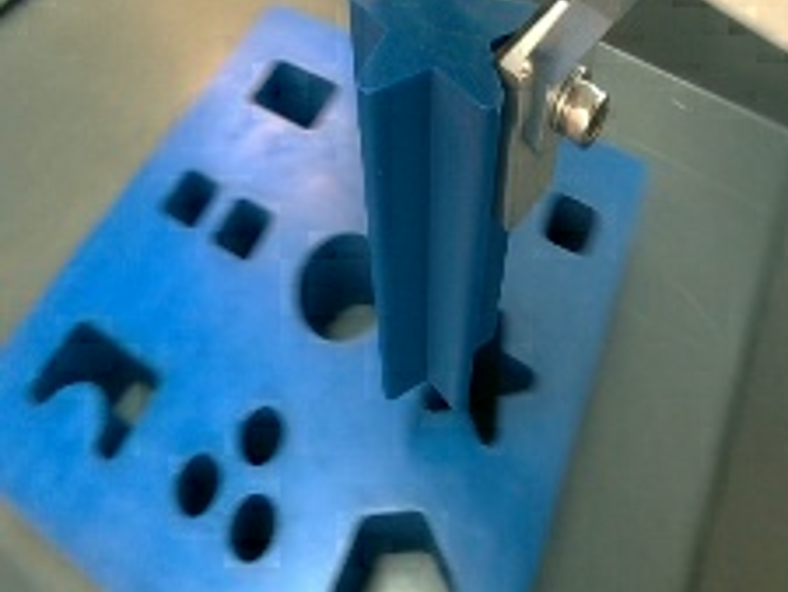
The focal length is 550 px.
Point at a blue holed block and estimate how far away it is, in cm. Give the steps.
Location: (194, 415)
Endpoints: (65, 270), (560, 485)
Span in pixels = √((560 − 65)² + (485 − 270)²) = 540 px
True span ≈ 23.4 cm
Distance = focal length × true span ÷ span in pixels = 550 × 23.4 ÷ 540 = 23.8 cm
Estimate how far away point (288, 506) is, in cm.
20.6
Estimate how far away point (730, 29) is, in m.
0.345
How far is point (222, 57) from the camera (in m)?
0.395
